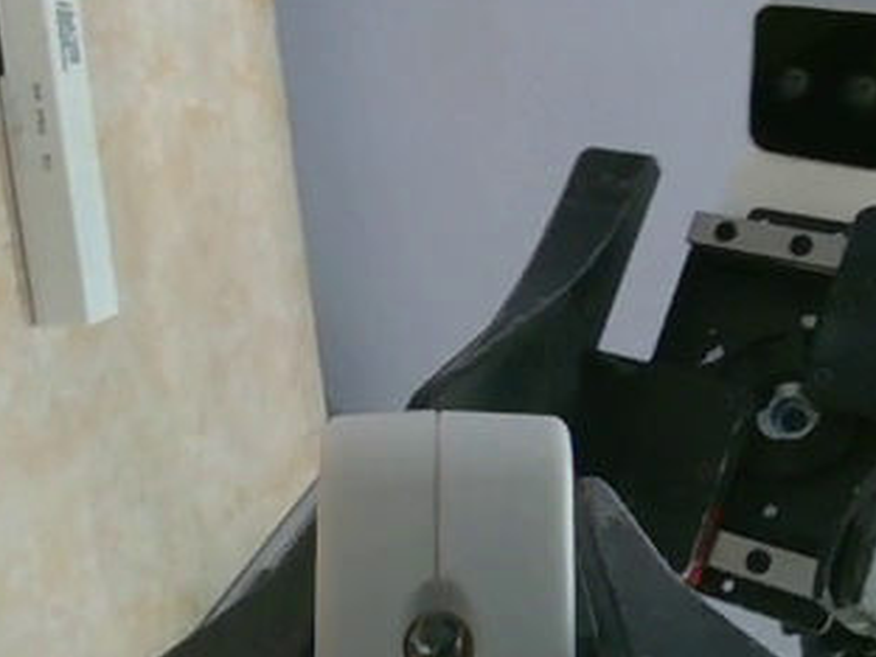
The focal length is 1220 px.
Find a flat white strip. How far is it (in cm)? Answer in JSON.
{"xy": [49, 133], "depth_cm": 47.2}
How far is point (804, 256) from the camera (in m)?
0.301
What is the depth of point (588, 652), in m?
0.104
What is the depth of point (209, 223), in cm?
67.4
